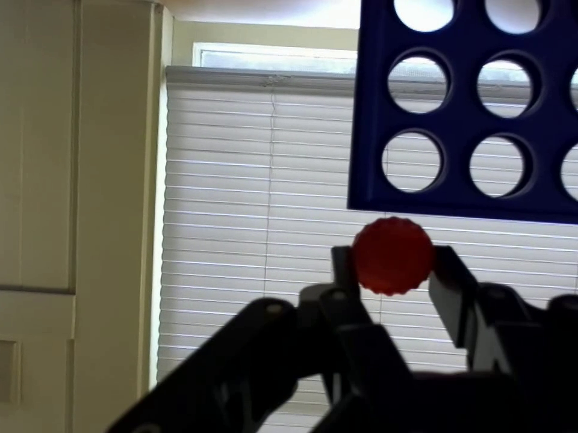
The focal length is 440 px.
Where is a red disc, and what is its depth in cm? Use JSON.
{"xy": [393, 251], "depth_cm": 15.4}
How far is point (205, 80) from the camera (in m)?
0.747
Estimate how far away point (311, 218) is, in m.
0.764
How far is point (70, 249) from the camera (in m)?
0.766
